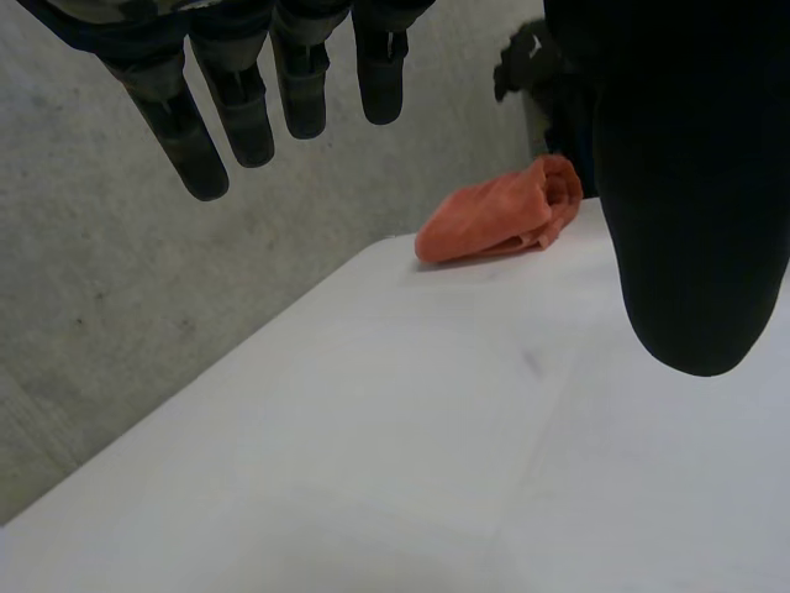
Report the longest visible dimension of the orange towel. Answer in cm. Roughly is fine.
25
Distance of the orange towel from the lens? Answer in cm. Roughly is fine.
60
